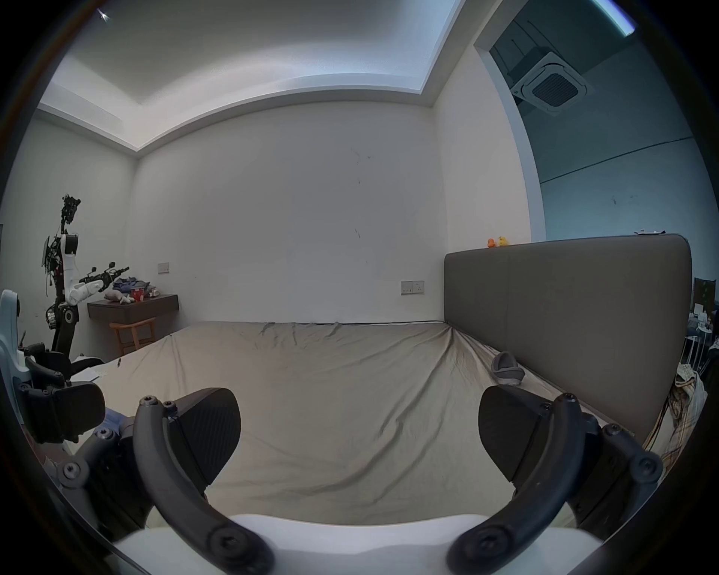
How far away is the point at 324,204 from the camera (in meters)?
1.438

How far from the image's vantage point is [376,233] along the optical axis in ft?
4.823

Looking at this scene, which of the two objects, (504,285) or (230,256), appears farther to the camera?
(230,256)

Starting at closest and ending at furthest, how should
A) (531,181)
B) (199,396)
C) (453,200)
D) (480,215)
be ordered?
1. (199,396)
2. (531,181)
3. (480,215)
4. (453,200)

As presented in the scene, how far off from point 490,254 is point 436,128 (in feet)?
4.175

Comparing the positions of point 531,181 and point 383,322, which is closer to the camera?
point 531,181

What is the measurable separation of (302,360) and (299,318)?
2.111ft

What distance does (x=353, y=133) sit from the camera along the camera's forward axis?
1.381 meters

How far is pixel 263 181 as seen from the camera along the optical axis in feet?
4.590

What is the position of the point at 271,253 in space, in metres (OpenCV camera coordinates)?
(-0.645, -0.248, 1.455)

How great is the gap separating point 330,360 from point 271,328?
673 mm

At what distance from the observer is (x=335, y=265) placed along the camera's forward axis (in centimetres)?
148.2

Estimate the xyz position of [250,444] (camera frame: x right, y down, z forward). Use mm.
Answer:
(-266, 383, 380)

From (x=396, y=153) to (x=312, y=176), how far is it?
664 millimetres

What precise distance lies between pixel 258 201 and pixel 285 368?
1.250 metres

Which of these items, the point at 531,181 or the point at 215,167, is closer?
the point at 531,181

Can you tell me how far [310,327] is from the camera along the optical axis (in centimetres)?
139.9

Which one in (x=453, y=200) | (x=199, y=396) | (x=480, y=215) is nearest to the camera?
(x=199, y=396)

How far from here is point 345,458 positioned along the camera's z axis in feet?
1.219

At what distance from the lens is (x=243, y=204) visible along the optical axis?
140.9 cm

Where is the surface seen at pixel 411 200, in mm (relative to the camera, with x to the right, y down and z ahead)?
(381, -644, 1451)

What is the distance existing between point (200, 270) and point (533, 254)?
2.134 meters

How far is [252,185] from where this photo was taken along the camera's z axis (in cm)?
139.7
